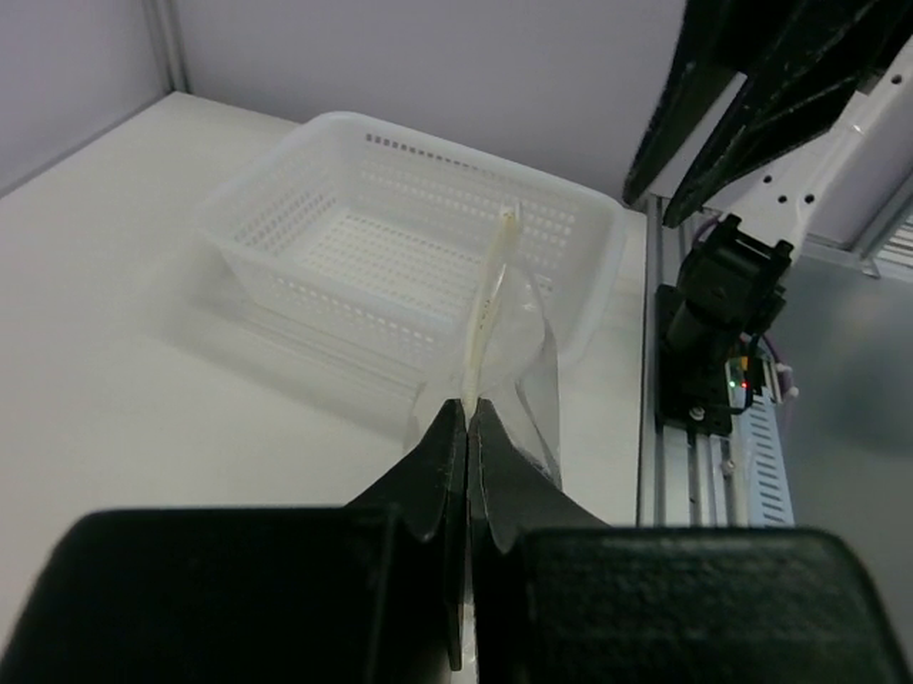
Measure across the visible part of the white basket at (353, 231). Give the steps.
Physical size: about 34.5 cm
Opposite edges: (215, 191), (598, 319)
Size in the image = sqrt((598 - 215)^2 + (319 - 191)^2) = 404 px
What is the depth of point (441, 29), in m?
0.704
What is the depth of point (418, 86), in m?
0.761
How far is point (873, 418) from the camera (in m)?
0.554
